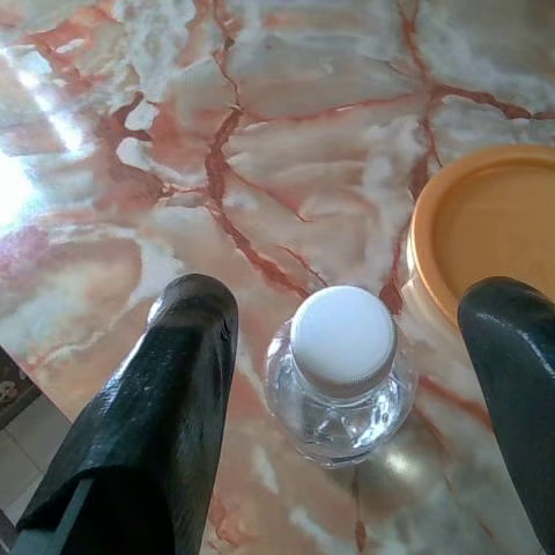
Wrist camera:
Input: The white cap at pixel (343, 330) width? Round it.
Output: 3 cm
Input: Depth to the white cap at pixel (343, 330), please. Round it.
Output: 13 cm
